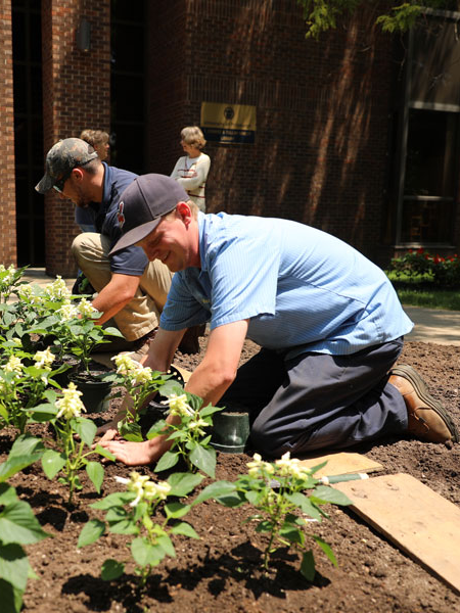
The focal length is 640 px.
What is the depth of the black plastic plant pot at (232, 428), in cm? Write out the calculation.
Opposite edges: (229, 410), (229, 453)
Actual span ≈ 19.1 cm
Apparent span = 453 - 410 = 43 px
Distance = focal length · actual span / apparent span = 640 · 19.1 / 43 = 284.3 cm
